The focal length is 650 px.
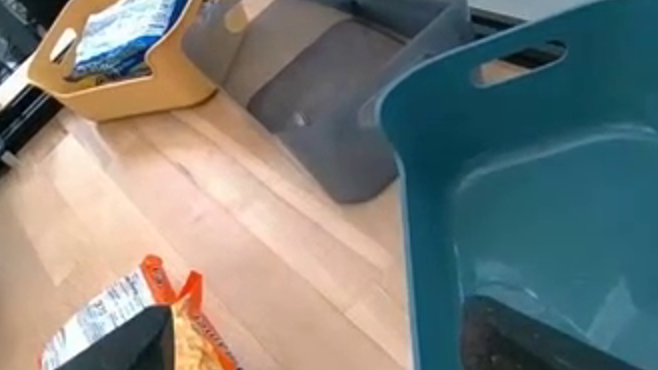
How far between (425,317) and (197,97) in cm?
34.3

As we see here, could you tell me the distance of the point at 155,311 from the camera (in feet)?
0.328

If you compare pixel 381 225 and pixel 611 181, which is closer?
pixel 611 181

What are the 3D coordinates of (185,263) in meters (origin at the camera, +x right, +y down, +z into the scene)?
(-0.106, 0.057, 0.465)

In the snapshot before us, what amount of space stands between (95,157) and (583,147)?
0.438m

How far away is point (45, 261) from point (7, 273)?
0.048 meters

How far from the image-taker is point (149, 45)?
1.816 feet

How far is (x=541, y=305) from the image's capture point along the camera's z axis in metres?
0.332

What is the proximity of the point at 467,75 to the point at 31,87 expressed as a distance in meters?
0.571

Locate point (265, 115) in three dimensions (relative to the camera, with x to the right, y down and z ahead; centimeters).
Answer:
(-5.3, -5.6, 52.8)

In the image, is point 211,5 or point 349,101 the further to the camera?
point 211,5

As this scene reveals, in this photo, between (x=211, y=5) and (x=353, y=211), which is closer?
(x=353, y=211)

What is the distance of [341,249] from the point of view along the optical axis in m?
0.411

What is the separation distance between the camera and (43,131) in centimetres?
70.1

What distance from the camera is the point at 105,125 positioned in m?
0.648

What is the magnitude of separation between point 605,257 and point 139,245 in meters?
0.332

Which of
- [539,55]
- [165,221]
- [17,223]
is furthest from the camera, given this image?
[17,223]

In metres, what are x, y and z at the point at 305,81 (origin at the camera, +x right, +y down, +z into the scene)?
(-0.021, -0.083, 0.532)

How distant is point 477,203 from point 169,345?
31.0 centimetres

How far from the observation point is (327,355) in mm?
366

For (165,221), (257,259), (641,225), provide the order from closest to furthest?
(641,225) < (257,259) < (165,221)

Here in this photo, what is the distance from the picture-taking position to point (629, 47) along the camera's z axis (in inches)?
13.48

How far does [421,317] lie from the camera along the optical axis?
30.0cm
